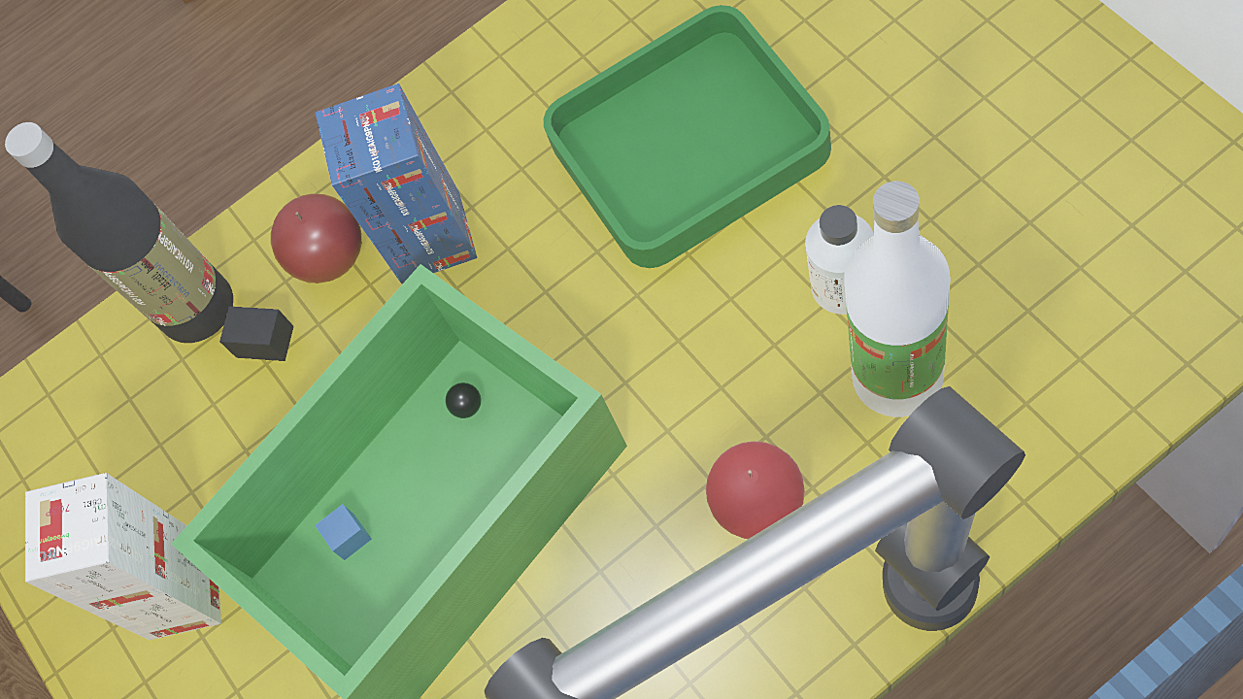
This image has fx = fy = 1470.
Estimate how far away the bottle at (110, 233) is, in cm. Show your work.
True span ~ 7.5 cm
Endpoints: (85, 262), (146, 195)
Apparent span = sqrt((146 - 85)**2 + (262 - 195)**2) = 91 px
Distance from the camera = focal length * true span / apparent span = 1470 * 7.5 / 91 = 121.2 cm
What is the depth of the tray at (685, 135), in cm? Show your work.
True span ~ 21.9 cm
Endpoints: (585, 197), (789, 71)
Apparent span = sqrt((789 - 585)**2 + (197 - 71)**2) = 240 px
Distance from the camera = focal length * true span / apparent span = 1470 * 21.9 / 240 = 134.1 cm
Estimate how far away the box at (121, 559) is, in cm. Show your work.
True span ~ 10.0 cm
Endpoints: (96, 615), (149, 501)
Apparent span = sqrt((149 - 96)**2 + (615 - 501)**2) = 126 px
Distance from the camera = focal length * true span / apparent span = 1470 * 10.0 / 126 = 116.7 cm
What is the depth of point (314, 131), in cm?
257.7
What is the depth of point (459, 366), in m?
1.312
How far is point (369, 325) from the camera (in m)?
1.209
